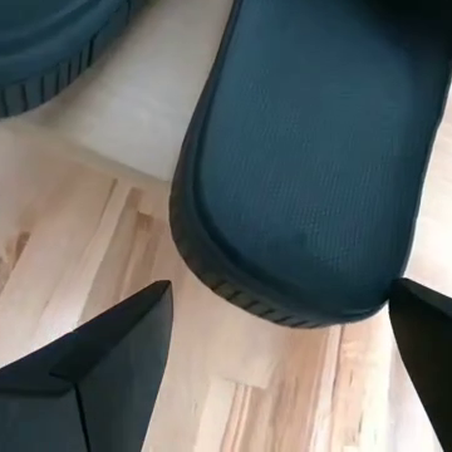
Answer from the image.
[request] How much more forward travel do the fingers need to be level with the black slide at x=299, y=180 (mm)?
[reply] It's 14 mm.
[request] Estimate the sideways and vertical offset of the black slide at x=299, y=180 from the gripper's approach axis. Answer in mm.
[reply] You'd move 4 mm to the right and 28 mm up.
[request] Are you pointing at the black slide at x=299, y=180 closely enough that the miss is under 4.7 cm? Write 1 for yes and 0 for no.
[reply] 1
